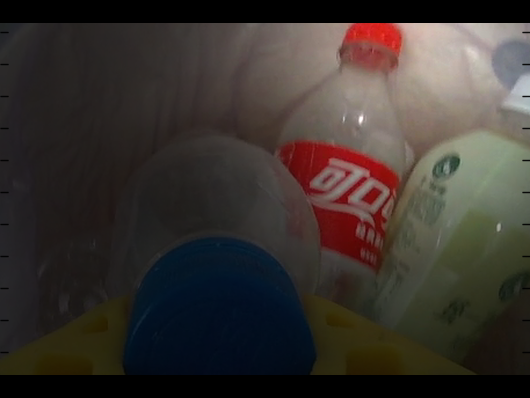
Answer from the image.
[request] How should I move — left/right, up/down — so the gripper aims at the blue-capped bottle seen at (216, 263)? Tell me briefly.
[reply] Roughly 0.001 m to the left and 0.028 m up.
